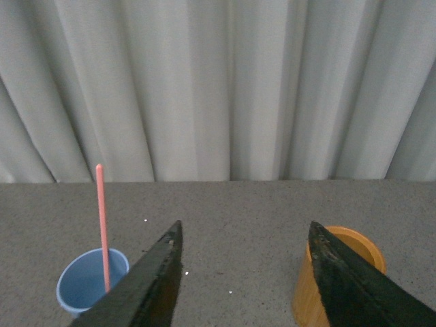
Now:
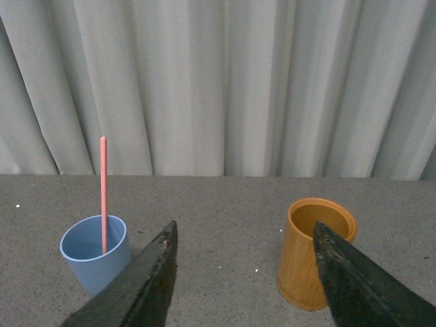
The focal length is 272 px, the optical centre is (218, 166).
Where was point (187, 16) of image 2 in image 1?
[186, 12]
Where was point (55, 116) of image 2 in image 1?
[46, 124]
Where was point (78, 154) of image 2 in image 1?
[73, 163]
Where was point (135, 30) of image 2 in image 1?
[128, 27]
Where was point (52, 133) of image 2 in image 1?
[44, 142]
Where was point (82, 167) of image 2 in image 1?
[79, 175]
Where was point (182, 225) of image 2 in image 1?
[188, 241]
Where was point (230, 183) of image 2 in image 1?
[237, 189]
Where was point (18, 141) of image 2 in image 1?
[9, 150]
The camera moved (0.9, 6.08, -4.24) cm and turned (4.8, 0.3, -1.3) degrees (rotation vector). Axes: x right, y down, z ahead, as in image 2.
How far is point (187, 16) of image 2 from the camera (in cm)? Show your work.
Match in image 1: (186, 12)
Lens distortion: small
Without the rotation = (186, 12) rotated by (-4.8, -0.3, 1.3) degrees = (189, 40)
Disparity in y = 40 - 16 = 24 px
Pixels from centre = 40 - 166 = -126 px
Depth = (focal length · move down - pixels from centre · move ahead) / disparity = (272 · 6.08 - (-126) · (-4.24)) / 24 = (1653.76 - 534.24) / 24 = 1119.52 / 24 = 46.6 cm
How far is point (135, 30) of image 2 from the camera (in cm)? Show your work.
Match in image 1: (128, 27)
Lens distortion: small
Without the rotation = (128, 27) rotated by (-4.8, -0.3, 1.3) degrees = (133, 53)
Disparity in y = 53 - 30 = 23 px
Pixels from centre = 53 - 166 = -113 px
Depth = (focal length · move down - pixels from centre · move ahead) / disparity = (272 · 6.08 - (-113) · (-4.24)) / 23 = (1653.76 - 479.12) / 23 = 1174.64 / 23 = 51.1 cm
